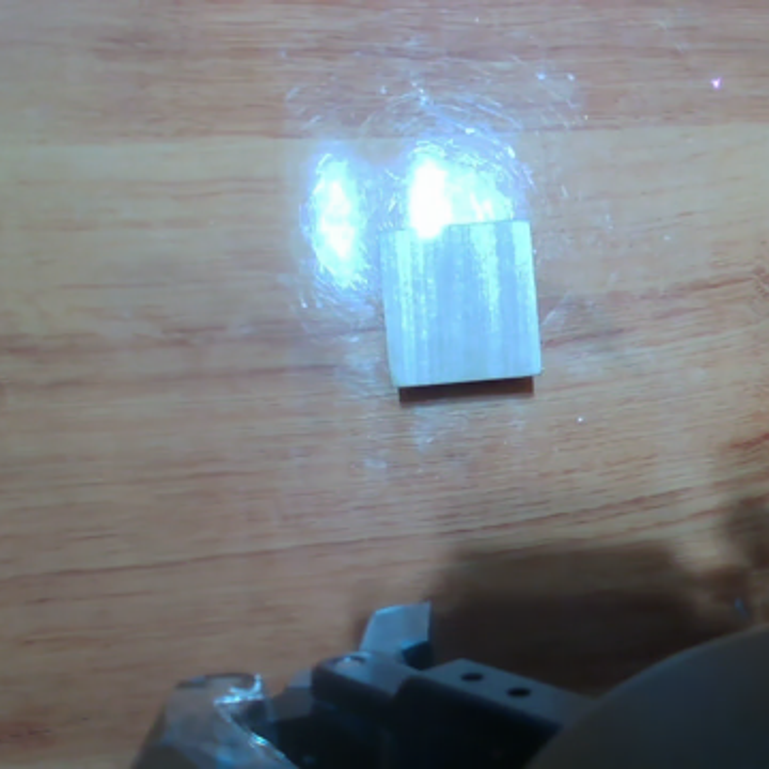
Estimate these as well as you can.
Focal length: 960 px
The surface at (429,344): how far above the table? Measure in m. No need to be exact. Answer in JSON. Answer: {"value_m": 0.06}
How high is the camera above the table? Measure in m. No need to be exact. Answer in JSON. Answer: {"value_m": 0.42}
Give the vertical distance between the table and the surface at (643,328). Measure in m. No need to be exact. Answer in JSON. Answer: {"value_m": 0.00}
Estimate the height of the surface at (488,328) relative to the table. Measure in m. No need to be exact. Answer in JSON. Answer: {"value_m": 0.06}
